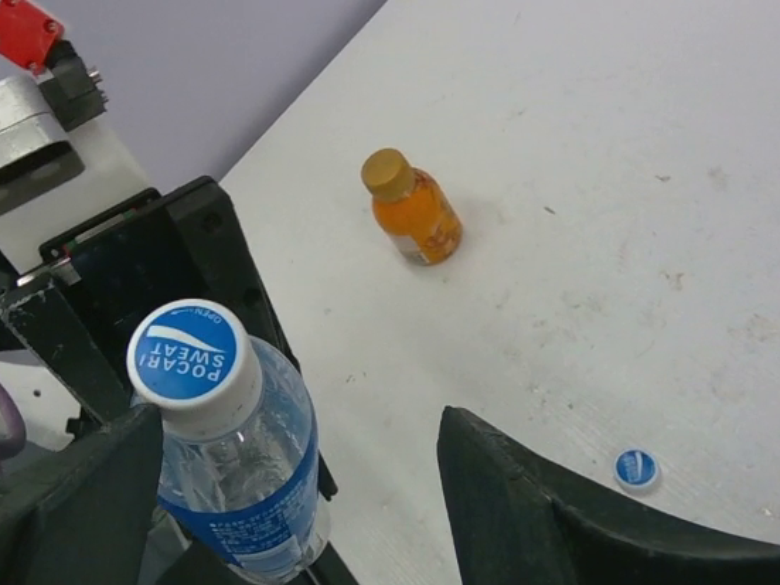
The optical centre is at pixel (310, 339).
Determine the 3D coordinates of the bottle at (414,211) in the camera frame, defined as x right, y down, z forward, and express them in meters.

0.089, -0.110, 0.533

